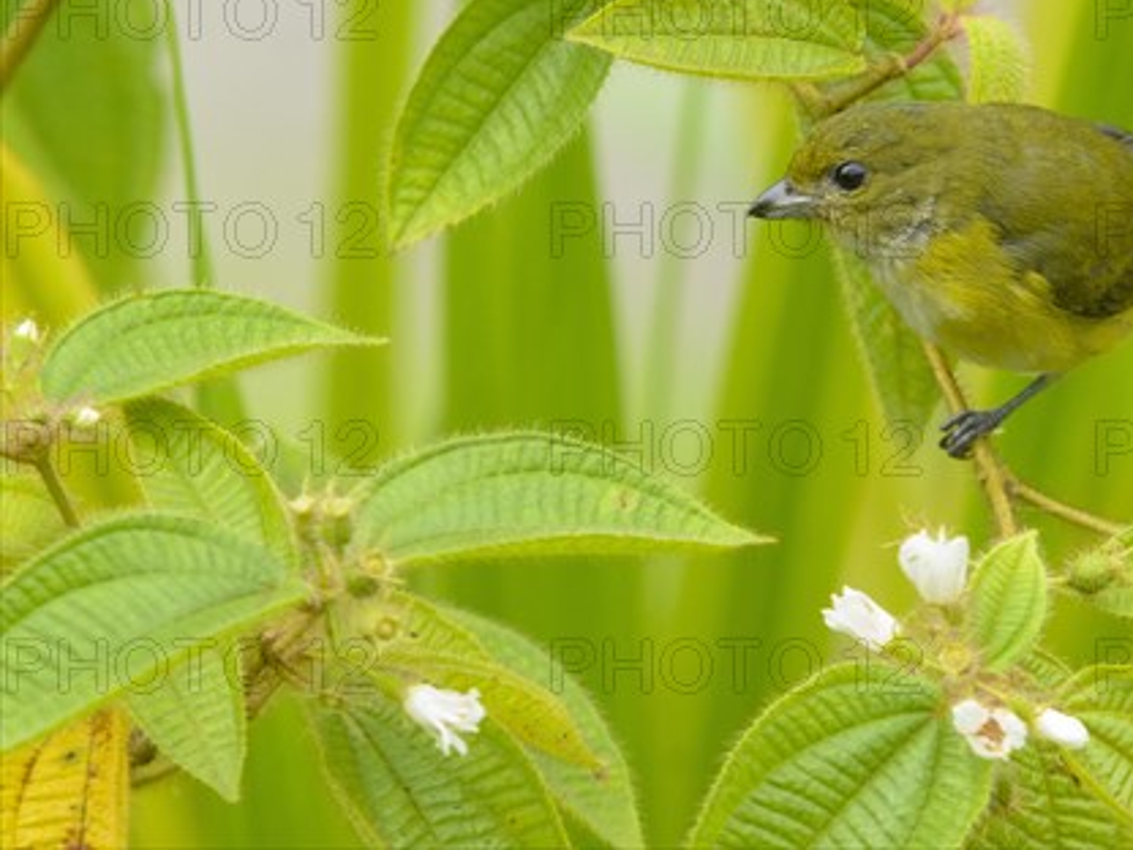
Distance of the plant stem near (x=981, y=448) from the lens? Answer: approx. 619 millimeters
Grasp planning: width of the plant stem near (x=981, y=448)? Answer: approx. 3 millimeters
